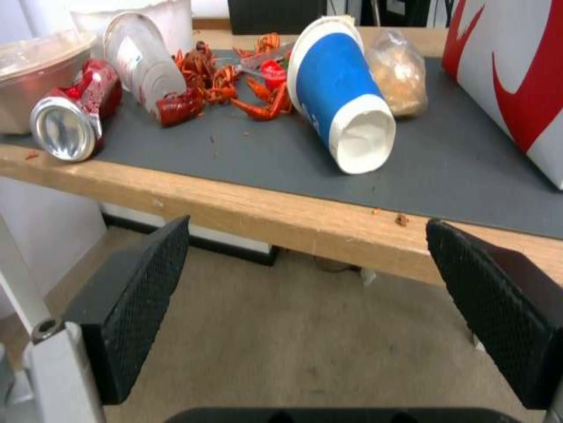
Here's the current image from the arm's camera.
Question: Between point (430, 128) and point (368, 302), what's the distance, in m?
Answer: 0.90 metres

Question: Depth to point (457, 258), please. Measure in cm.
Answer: 10 centimetres

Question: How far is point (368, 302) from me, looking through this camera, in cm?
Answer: 114 centimetres

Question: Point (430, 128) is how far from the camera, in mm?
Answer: 325 millimetres

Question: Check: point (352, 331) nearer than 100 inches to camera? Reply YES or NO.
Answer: YES

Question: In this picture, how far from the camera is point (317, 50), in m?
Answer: 0.29 metres

